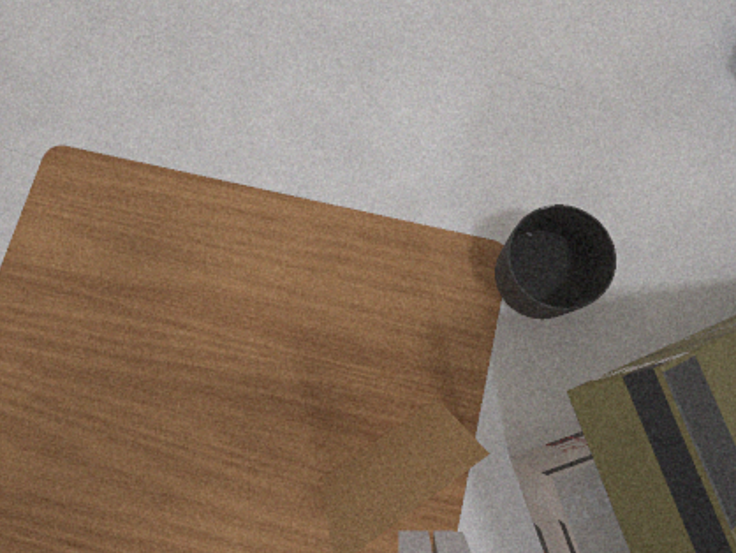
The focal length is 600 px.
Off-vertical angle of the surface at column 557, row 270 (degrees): 90
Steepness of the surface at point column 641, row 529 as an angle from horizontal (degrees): 52
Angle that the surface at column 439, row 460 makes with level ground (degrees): 71
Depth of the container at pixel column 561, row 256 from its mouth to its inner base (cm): 3.7
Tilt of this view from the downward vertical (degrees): 12
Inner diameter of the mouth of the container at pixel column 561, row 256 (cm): 4.7
